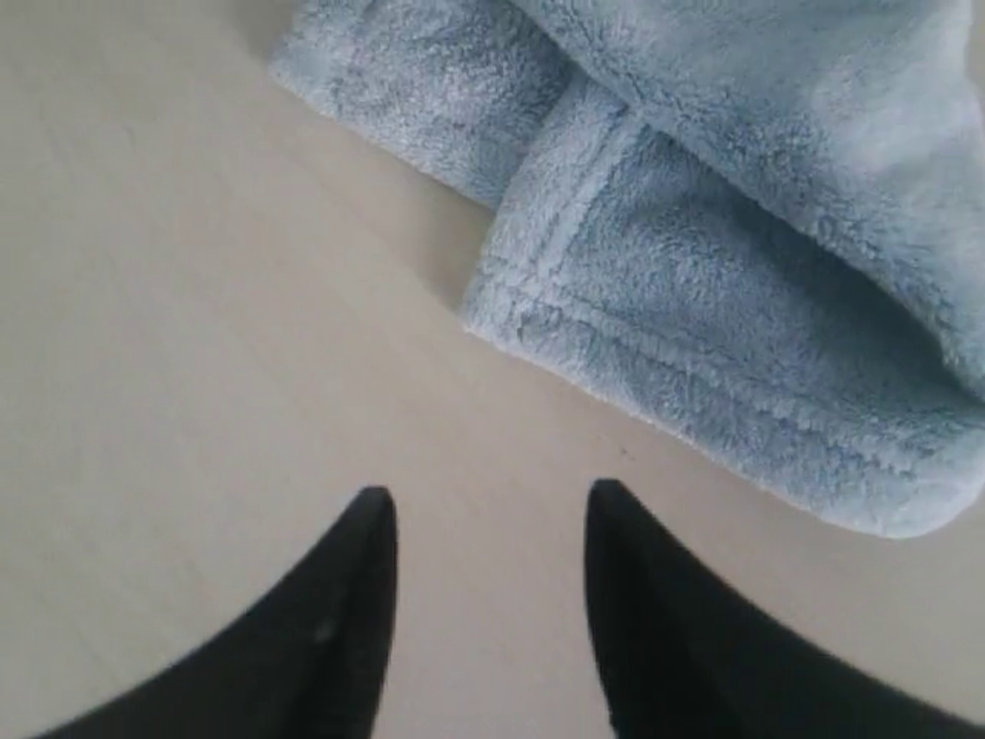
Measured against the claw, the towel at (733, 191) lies right.
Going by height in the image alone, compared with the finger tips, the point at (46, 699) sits lower.
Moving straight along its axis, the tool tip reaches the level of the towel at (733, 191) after 8.4 cm.
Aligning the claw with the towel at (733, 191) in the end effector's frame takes 6.1 cm right and 4.0 cm up.
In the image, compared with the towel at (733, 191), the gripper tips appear lower.
